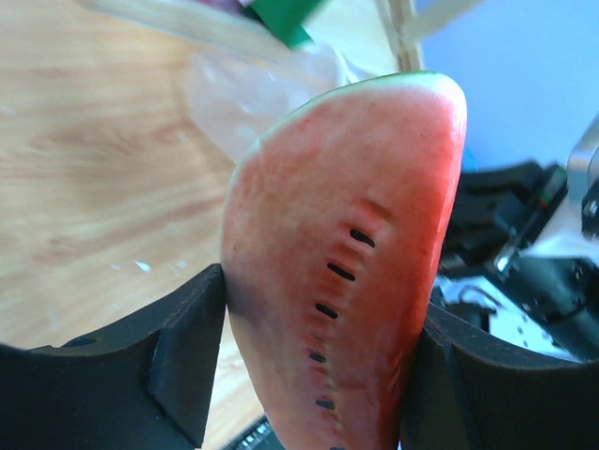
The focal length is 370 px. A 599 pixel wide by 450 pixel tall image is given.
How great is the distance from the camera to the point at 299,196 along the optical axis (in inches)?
4.08

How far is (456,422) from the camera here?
72 millimetres

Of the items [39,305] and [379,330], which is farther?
[39,305]

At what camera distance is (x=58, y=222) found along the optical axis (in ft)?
1.156

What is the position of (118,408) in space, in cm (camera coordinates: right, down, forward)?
(-3.3, 3.2, 6.4)

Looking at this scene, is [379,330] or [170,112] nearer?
[379,330]

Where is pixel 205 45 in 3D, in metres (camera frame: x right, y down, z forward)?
(-0.131, -0.240, 0.477)

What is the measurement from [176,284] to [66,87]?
0.235m

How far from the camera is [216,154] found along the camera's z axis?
467 mm

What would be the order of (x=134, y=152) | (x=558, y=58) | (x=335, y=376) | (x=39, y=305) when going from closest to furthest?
(x=335, y=376)
(x=39, y=305)
(x=134, y=152)
(x=558, y=58)

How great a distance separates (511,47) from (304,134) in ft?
2.425

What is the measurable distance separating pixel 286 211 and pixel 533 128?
29.11 inches

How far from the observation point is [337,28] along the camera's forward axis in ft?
2.091

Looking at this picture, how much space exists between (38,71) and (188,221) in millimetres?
208

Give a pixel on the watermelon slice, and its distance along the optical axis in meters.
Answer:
(348, 234), 0.099 meters

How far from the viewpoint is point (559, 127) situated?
2.128ft

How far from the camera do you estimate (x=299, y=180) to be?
103 millimetres

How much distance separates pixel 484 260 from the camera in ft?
0.767
